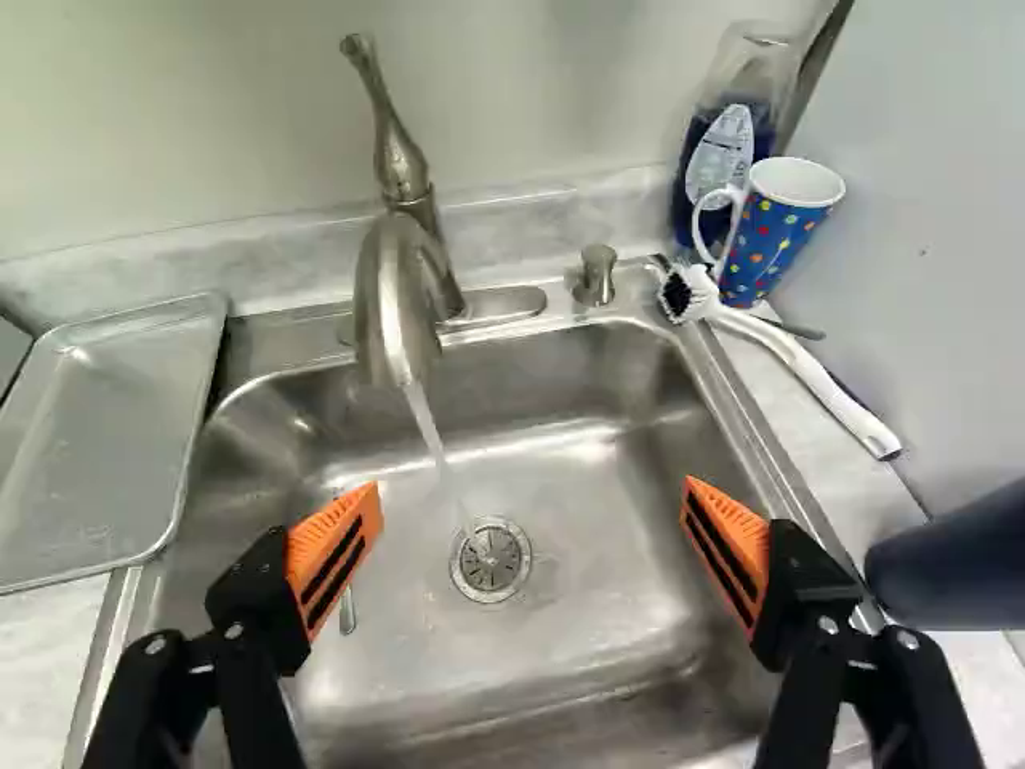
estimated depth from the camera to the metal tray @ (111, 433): 39.0 cm
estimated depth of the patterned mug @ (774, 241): 38.5 cm
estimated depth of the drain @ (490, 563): 52.8 cm
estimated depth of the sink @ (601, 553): 52.2 cm
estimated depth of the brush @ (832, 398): 38.1 cm
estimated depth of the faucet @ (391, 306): 21.6 cm
